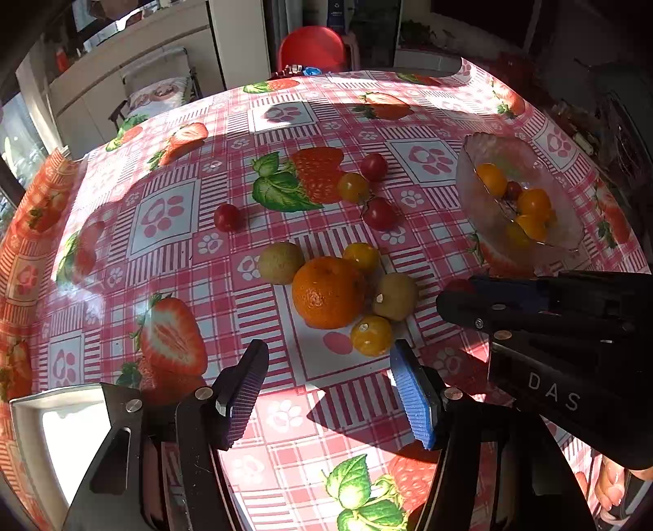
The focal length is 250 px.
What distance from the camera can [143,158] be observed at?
8.83 inches

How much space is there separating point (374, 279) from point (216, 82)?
1.604 metres

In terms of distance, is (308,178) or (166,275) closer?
(166,275)

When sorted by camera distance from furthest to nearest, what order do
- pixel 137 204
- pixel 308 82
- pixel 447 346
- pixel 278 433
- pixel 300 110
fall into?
1. pixel 308 82
2. pixel 300 110
3. pixel 137 204
4. pixel 447 346
5. pixel 278 433

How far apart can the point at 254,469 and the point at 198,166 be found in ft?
0.832

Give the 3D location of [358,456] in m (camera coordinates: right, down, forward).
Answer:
(0.016, 0.095, 0.110)

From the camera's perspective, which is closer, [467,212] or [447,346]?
[447,346]

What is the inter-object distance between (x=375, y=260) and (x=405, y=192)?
0.082 meters

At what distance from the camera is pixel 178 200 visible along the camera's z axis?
0.186 metres

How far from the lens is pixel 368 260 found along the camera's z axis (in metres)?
0.142

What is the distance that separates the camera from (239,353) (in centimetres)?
13.5

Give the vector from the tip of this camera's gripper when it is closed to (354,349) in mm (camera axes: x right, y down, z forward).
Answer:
(14, 5, 7)

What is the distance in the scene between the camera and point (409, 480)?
102 millimetres

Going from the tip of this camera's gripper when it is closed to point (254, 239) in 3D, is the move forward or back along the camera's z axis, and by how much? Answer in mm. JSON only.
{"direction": "forward", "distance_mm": 38}

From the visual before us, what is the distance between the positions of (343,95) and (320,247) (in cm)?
24.7

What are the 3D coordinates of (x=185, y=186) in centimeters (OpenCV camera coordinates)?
(-13.3, -8.4, 19.3)

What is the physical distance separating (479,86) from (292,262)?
1.526ft

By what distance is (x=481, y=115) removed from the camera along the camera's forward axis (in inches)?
10.85

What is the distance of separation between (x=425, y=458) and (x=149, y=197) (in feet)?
0.997

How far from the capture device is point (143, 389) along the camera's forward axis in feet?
0.393

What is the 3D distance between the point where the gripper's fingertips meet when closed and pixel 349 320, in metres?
0.018

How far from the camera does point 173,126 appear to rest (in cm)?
25.2

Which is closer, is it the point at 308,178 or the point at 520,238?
the point at 520,238

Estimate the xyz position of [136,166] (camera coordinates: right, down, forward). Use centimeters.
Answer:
(-23.7, -13.8, 21.9)

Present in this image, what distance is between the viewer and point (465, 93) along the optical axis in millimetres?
303

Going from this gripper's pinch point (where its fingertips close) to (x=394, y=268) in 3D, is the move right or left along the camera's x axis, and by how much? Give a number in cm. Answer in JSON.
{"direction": "right", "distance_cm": 4.2}

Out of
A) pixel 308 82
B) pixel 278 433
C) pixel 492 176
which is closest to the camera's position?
pixel 278 433
